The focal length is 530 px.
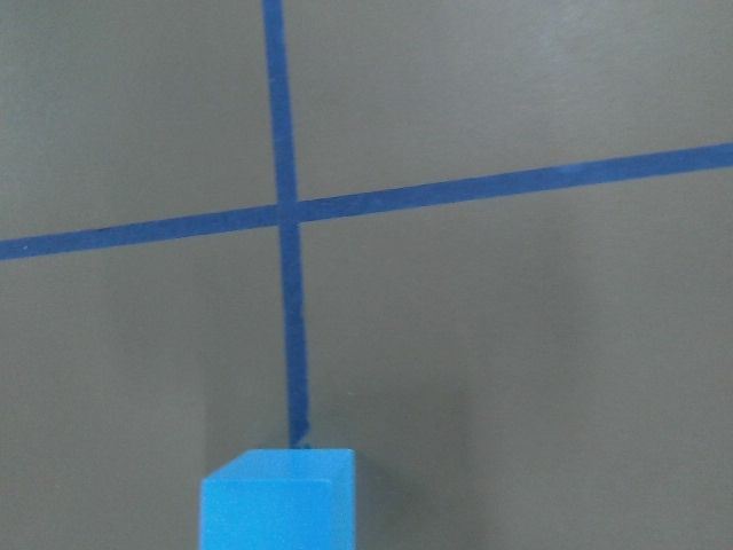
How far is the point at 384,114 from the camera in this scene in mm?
244

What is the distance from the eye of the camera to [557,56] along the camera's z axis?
0.772ft

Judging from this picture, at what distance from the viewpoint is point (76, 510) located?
249 mm

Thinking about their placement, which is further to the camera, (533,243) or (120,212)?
(120,212)

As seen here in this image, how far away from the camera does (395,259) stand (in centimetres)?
23.8

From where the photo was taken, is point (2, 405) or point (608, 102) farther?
point (2, 405)

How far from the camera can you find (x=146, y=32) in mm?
265

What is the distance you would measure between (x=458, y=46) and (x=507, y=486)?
0.195 metres

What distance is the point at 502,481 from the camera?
22.3 centimetres

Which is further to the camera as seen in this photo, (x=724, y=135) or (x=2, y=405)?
(x=2, y=405)

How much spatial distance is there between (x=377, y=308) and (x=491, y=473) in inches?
3.35

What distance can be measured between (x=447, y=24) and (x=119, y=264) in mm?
192

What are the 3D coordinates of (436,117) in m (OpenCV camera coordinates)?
(0.032, -0.071, 0.241)

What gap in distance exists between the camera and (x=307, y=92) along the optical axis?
25.0 centimetres

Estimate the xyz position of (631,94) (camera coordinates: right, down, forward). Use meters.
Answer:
(0.115, -0.078, 0.229)

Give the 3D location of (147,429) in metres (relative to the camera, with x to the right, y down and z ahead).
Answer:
(-0.103, 0.073, 0.247)

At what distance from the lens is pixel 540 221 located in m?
0.230

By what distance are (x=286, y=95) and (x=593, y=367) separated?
0.185m

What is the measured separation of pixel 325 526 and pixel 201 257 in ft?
0.453

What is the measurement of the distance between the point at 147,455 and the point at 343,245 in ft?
0.439

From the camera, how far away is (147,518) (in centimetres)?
24.4
